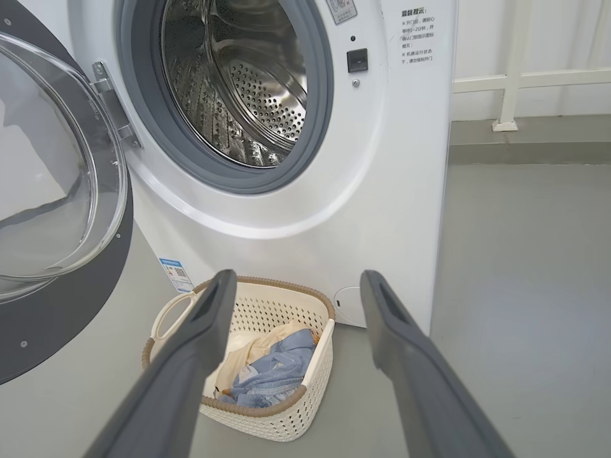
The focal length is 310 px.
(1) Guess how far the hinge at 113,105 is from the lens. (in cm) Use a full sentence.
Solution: The hinge at 113,105 lies at roughly 45.0 cm from the camera.
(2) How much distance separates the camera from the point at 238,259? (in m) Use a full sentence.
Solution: The point at 238,259 appears at a camera distance of 0.562 m.
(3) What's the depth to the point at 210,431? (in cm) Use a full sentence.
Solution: The point at 210,431 sits 46.1 cm from the camera.
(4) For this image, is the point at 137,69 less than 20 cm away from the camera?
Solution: No.
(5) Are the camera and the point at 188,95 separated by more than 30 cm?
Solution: Yes.
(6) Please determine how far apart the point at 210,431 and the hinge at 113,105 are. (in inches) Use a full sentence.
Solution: The Euclidean distance from the point at 210,431 to the hinge at 113,105 measures 20.2 in.
